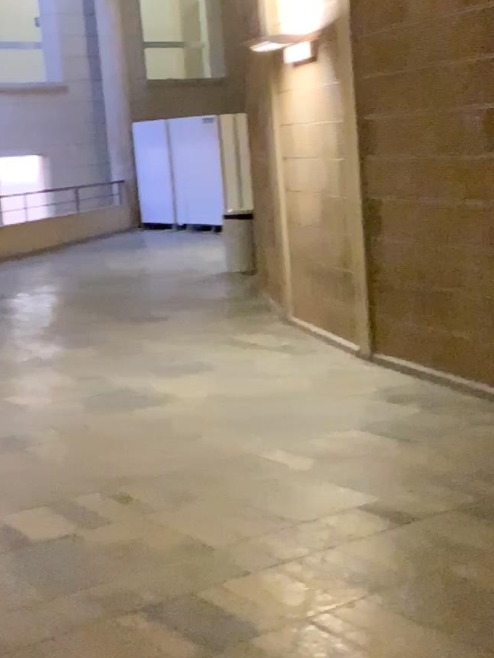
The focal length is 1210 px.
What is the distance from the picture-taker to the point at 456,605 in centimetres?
372

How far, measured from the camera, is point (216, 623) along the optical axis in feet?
12.4

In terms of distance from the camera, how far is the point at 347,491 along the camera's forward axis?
4981 millimetres

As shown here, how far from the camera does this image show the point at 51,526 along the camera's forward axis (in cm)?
485
